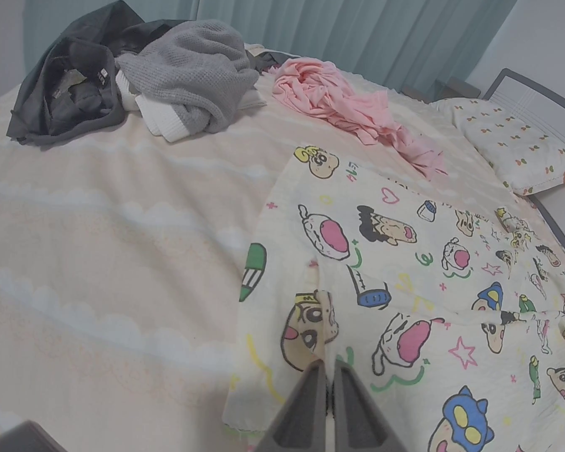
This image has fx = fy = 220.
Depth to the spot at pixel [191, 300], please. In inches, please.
4.4 inches.
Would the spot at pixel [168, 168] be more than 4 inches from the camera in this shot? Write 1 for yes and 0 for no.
1
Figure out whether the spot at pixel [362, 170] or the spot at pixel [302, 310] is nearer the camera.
The spot at pixel [302, 310].
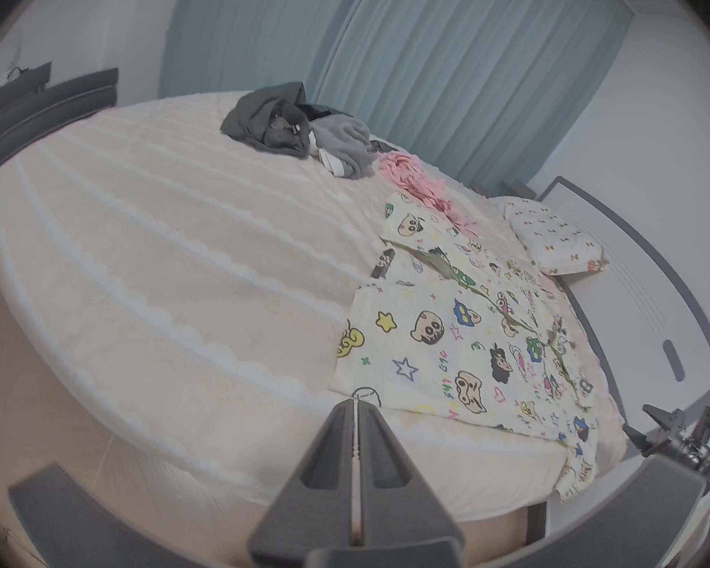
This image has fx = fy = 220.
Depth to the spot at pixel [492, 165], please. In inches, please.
54.2 inches.
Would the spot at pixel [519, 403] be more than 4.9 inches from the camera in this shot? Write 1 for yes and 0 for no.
1
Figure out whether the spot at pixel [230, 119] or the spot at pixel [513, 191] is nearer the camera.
The spot at pixel [230, 119].
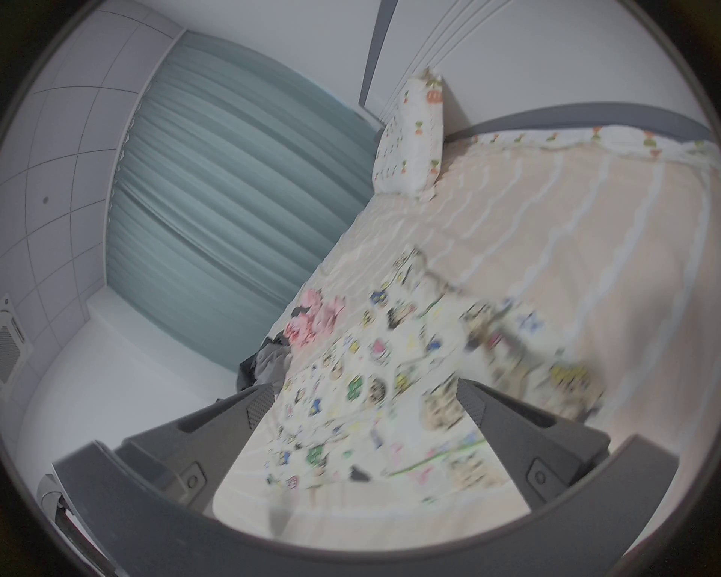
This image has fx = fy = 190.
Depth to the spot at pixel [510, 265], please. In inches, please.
8.0 inches.
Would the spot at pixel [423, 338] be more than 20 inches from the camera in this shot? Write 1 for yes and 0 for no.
0
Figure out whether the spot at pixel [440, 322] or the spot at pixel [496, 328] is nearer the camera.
The spot at pixel [496, 328].
